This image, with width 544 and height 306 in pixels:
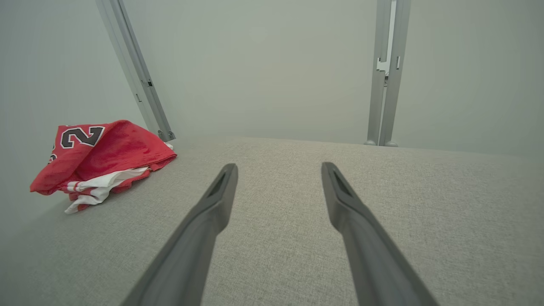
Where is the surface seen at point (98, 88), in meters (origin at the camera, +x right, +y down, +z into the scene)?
(-0.640, -0.235, 0.748)

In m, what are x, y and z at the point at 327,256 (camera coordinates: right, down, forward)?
(0.058, 0.111, 0.220)

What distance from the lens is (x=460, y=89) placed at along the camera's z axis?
1.801 ft

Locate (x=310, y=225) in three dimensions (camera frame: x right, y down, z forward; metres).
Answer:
(0.047, 0.091, 0.258)

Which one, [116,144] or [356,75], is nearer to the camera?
[116,144]

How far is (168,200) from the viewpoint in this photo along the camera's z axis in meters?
0.343

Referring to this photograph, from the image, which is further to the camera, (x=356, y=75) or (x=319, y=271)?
(x=356, y=75)

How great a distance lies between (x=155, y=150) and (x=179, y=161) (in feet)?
0.187

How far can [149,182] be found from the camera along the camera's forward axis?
1.335 feet

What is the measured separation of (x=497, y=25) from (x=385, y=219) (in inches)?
23.07

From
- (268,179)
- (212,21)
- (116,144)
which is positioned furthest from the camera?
(212,21)

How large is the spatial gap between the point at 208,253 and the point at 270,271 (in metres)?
0.172

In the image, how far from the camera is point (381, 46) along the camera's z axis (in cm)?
58.2

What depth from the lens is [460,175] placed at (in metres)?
0.308

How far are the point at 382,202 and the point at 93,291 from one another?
0.370m

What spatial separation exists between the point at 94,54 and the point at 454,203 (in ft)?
3.533

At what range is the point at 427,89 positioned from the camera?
0.582m

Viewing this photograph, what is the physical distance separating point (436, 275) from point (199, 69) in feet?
3.028

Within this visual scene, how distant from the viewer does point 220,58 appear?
2.599 ft

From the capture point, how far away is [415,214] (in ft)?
0.825

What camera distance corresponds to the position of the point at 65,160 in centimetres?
34.2

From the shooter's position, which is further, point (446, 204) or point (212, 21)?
point (212, 21)

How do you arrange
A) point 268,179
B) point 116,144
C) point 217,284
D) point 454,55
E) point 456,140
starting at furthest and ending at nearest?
point 456,140, point 454,55, point 116,144, point 268,179, point 217,284
